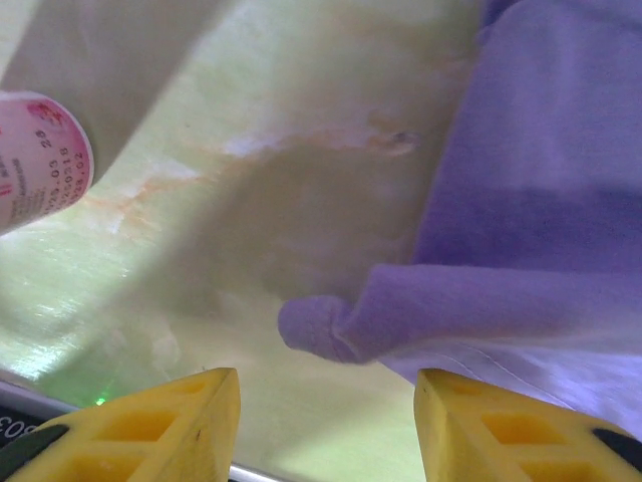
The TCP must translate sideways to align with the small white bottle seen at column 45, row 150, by 5.6 cm to the left.
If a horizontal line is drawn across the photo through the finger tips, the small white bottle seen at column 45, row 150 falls above it.
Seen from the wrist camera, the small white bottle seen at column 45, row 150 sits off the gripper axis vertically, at 5.0 cm up.
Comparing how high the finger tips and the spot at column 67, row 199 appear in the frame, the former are lower.
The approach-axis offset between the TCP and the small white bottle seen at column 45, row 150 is 0.7 cm.
